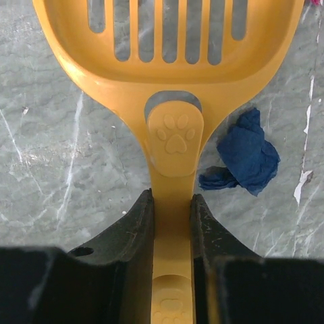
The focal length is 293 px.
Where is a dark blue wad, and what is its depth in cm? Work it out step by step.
Pixel: (247, 155)
Edges: (219, 141), (270, 179)
Span in pixels = √((270 - 219)² + (179 - 141)²) = 64 px
Actual span ≈ 4.7 cm
Distance = focal length · actual span / span in pixels = 293 · 4.7 / 64 = 21.5 cm
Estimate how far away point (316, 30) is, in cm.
20.4
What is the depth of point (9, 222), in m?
0.212
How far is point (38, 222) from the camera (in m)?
0.217
